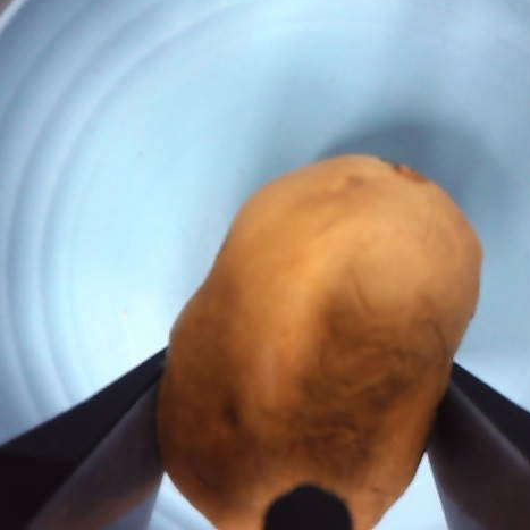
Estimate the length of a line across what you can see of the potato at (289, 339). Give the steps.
Real span ≈ 5.0 cm
Opposite edges: (188, 302), (442, 396)
Apparent span = sqrt((442 - 188)^2 + (396 - 302)^2) = 271 px
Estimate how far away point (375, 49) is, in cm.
12.3
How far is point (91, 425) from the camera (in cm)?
8.7
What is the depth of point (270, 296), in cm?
8.1
